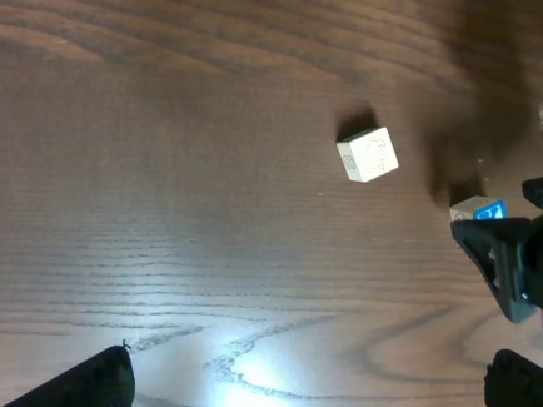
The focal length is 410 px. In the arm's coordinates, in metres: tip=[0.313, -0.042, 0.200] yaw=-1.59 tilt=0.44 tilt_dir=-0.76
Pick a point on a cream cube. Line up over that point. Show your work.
Cream cube: pixel (364, 149)
Spot straight below the gripper: (222, 234)
Offset right in the image ~ 0.095 m
Offset up in the image ~ 0.061 m
Image right, in the arm's axes = (cos(yaw), sin(yaw)) = (cos(-1.59), sin(-1.59)) = (-0.019, -1.000)
Image up, in the arm's axes = (-sin(yaw), cos(yaw)) = (1.000, -0.019)
Move = offset right * image right + offset up * image up = 0.095 * (-0.019, -1.000) + 0.061 * (1.000, -0.019) = (0.059, -0.096) m
Goal = tip + move = (0.313, -0.042) + (0.059, -0.096) = (0.372, -0.138) m
Length of the move = sqrt(0.059**2 + (-0.096)**2) = 0.113 m
Lined up already (within 0.02 m)? 0.113 >= 0.02, so no
